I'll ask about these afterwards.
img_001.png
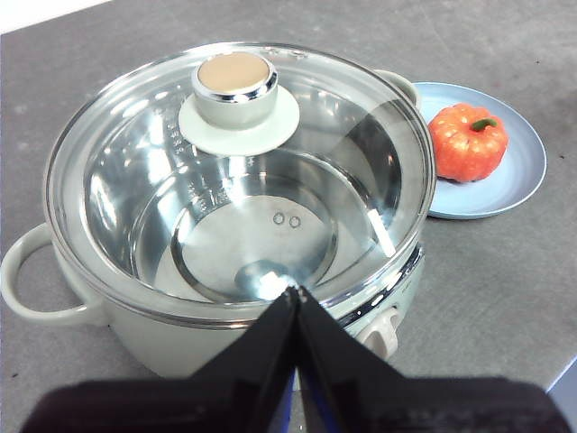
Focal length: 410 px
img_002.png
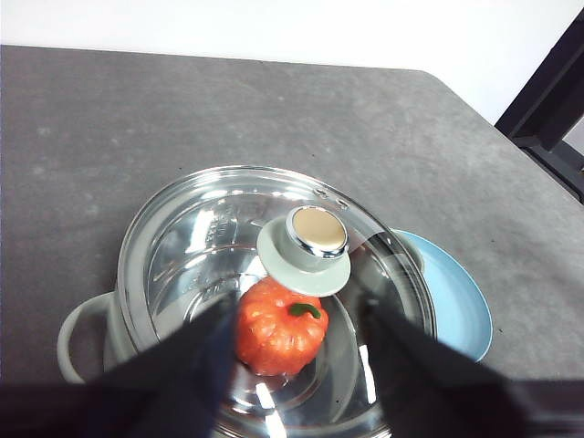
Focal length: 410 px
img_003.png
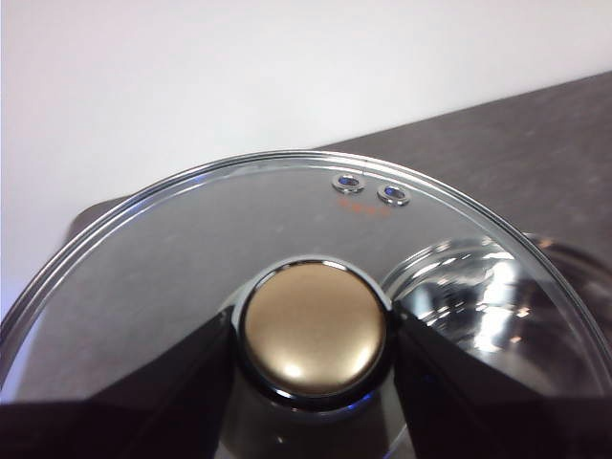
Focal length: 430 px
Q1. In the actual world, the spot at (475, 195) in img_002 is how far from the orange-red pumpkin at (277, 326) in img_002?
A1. 58 cm.

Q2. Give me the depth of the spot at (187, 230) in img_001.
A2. 35 cm.

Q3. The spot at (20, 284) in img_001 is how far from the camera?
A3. 36 cm.

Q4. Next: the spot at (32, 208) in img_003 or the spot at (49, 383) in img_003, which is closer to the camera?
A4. The spot at (49, 383) in img_003.

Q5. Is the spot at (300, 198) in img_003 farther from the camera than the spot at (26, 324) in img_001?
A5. No.

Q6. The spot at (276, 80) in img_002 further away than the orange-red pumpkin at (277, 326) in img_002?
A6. Yes.

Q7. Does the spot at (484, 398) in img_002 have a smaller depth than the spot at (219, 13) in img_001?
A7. Yes.

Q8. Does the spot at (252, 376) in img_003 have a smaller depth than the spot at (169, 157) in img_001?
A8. Yes.

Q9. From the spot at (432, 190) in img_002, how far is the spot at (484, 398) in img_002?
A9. 71 cm.

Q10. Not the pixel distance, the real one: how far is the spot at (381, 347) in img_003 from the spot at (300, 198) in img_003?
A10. 11 cm.

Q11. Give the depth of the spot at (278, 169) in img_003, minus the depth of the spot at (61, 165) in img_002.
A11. -27 cm.

